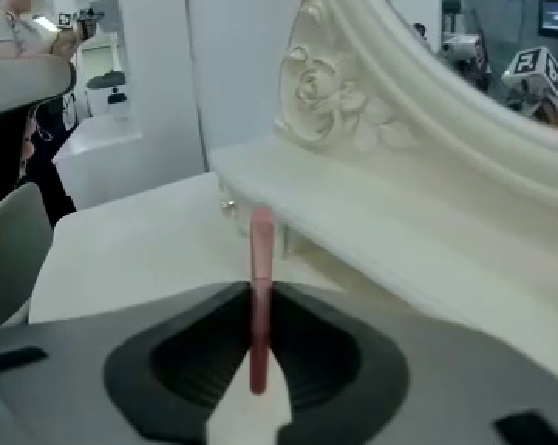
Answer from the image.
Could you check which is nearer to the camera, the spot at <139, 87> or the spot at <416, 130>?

the spot at <416, 130>

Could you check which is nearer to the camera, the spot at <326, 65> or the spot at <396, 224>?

the spot at <396, 224>

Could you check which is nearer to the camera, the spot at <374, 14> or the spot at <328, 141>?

the spot at <374, 14>

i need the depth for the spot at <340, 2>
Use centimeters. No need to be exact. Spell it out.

seventeen centimetres

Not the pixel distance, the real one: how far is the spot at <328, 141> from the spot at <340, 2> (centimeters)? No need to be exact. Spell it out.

seventeen centimetres

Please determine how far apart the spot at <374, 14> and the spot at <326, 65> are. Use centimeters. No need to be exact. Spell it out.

eight centimetres

